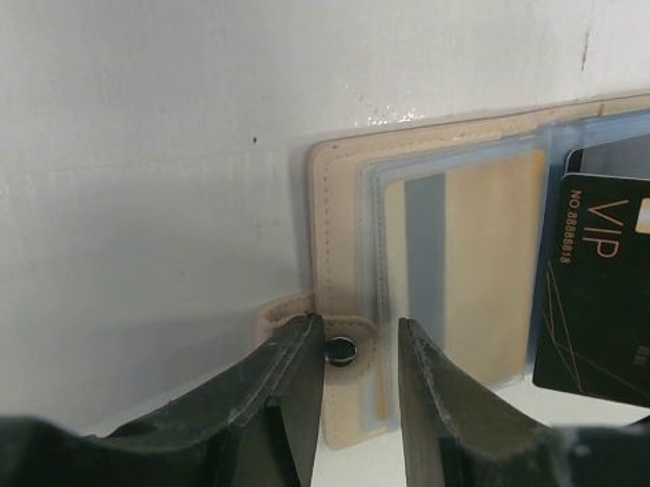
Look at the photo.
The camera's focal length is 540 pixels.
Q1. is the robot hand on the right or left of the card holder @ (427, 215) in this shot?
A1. Left

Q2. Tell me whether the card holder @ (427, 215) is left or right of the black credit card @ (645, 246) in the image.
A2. Left

